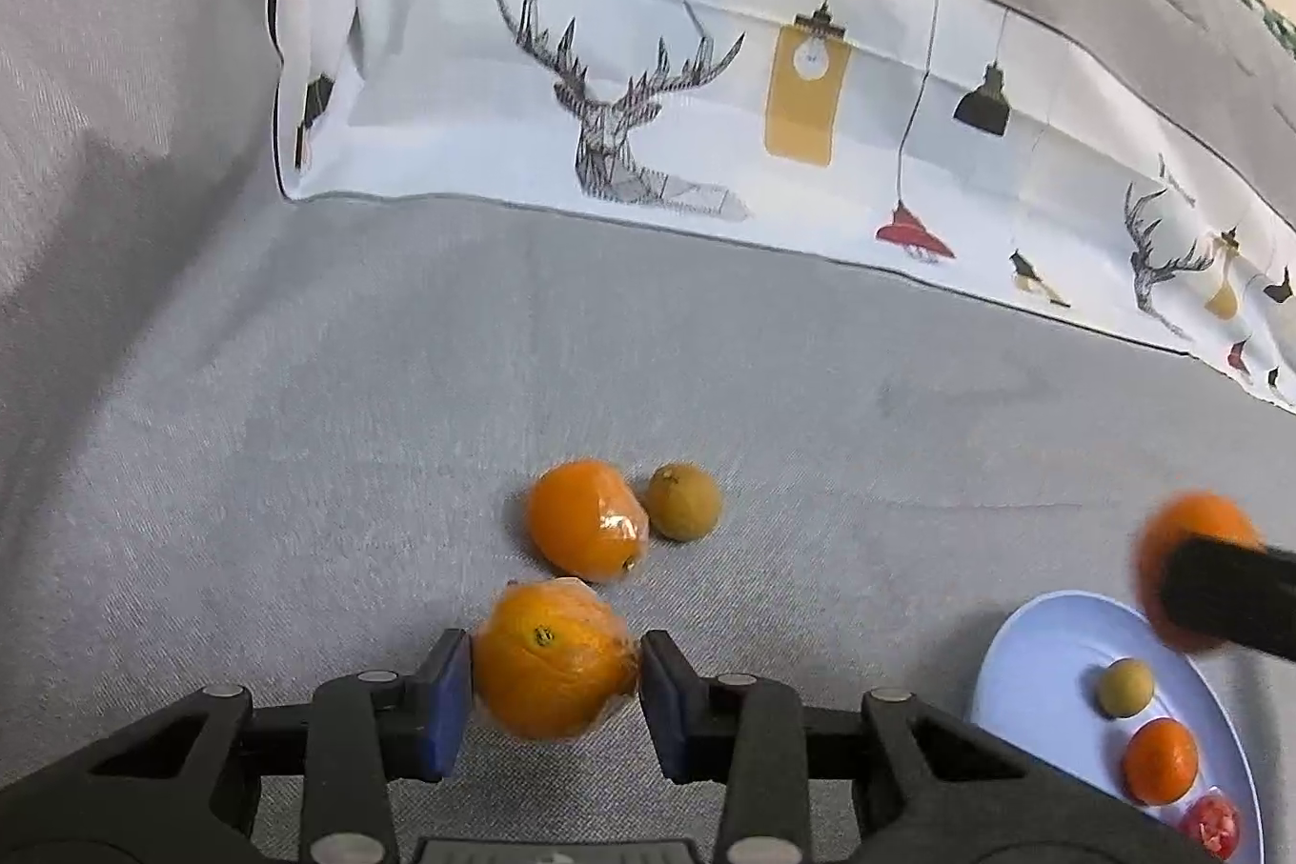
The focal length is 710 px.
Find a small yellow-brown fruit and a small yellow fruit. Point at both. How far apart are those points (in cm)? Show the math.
Small yellow-brown fruit: at (682, 501), depth: about 24.3 cm
Small yellow fruit: at (1124, 686), depth: about 21.8 cm
Gap in the image plane: about 20.9 cm
Depth gap = 24.3 - 21.8 = 2.5 cm
Total distance = sqrt(gap in the image plane^2 + depth gap^2) = sqrt(20.9^2 + 2.5^2) = 21.0 cm
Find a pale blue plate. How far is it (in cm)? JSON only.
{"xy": [1027, 647], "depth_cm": 23.2}
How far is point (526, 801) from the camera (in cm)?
17.9
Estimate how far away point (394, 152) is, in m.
0.416
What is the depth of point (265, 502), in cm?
22.4
